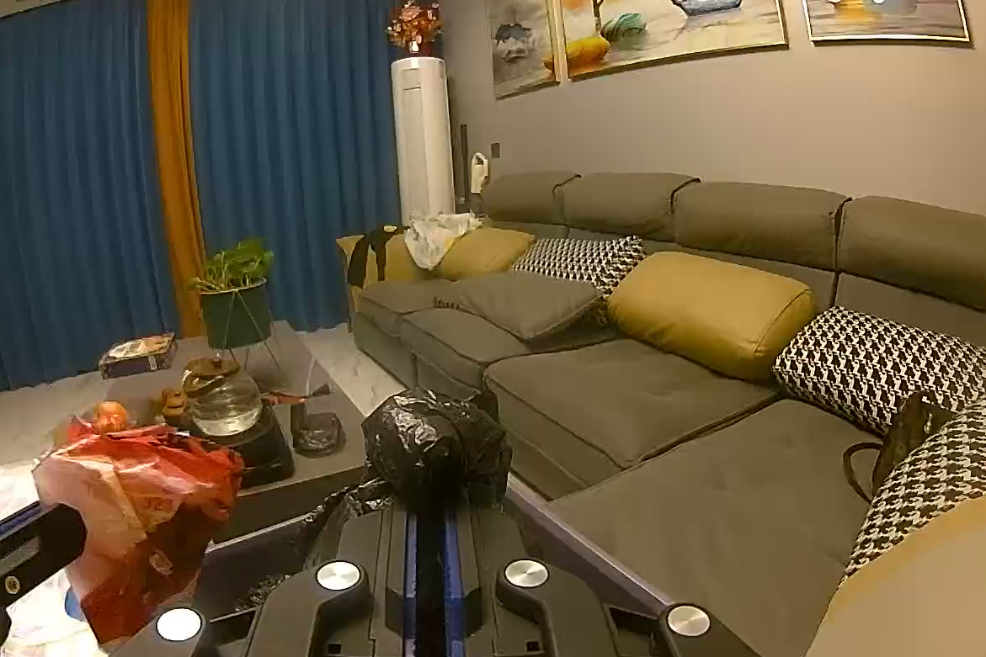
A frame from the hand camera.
- When the red bag @ column 151, row 495 is moved to the black plastic bag @ column 437, row 449, does it go right or left in the photo?
- right
- Would a finger opening of 1.5 centimetres be too small for the black plastic bag @ column 437, row 449? Answer yes or no.
- yes
